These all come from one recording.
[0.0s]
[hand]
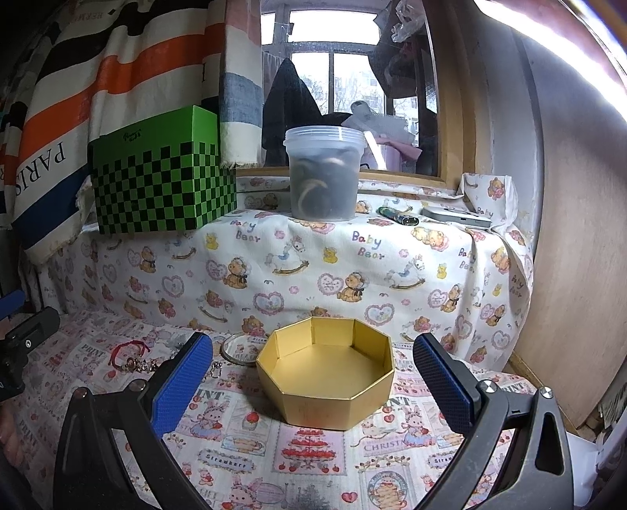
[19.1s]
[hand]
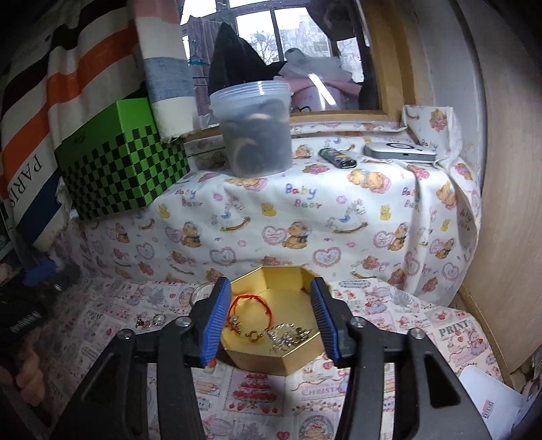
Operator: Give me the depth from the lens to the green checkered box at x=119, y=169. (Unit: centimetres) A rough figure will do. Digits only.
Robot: 19
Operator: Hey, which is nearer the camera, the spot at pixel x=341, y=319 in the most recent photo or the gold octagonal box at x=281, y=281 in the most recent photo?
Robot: spot at pixel x=341, y=319 in the most recent photo
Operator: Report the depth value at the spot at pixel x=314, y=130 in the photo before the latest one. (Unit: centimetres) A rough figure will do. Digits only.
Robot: 22
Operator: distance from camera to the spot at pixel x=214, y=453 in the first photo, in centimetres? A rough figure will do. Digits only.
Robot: 13
